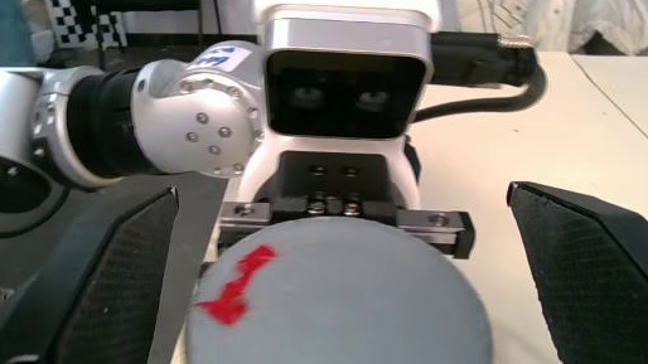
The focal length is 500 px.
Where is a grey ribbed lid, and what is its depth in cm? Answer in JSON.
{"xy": [342, 334], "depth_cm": 6.9}
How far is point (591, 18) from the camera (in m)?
1.051
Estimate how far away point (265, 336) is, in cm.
6.9
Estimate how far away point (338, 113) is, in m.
0.150
